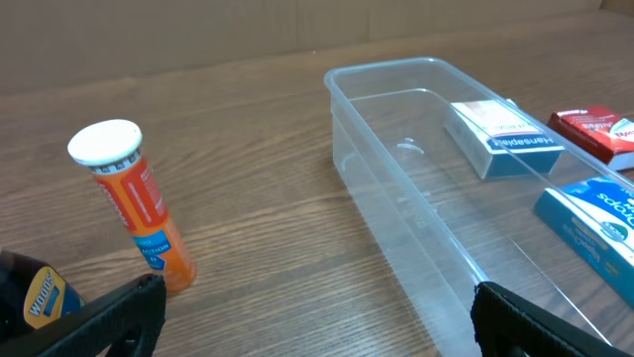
depth at the surface at (104,112) (m) ... 0.44
the surface at (183,266) distance from viewpoint (m) ... 0.23
distance from camera to the surface at (502,194) (m) ... 0.29
depth reading for the surface at (423,166) (m) ... 0.36
more distant: the surface at (455,141) or the surface at (152,281) ... surface at (455,141)
measured depth of the surface at (20,244) (m) ... 0.28
